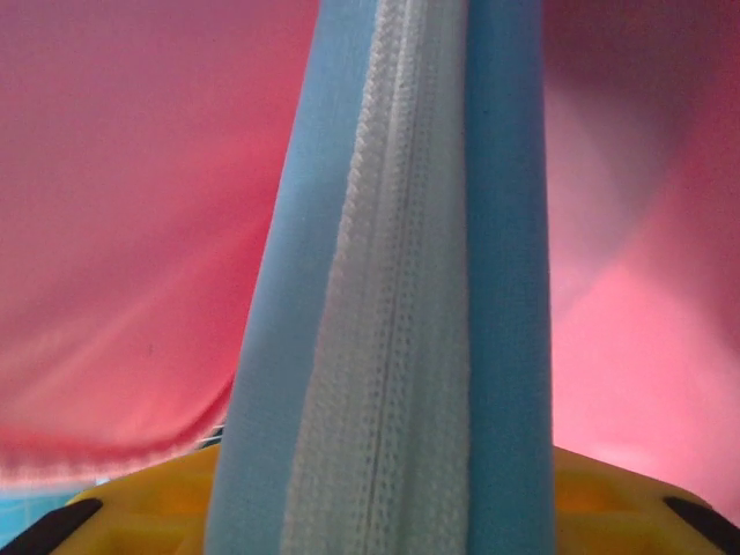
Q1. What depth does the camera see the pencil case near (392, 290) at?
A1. 6 cm.

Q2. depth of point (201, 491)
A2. 7 cm.

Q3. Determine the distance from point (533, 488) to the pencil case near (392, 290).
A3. 3 cm.

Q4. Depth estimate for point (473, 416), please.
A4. 6 cm.

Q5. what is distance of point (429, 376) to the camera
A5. 5 cm.

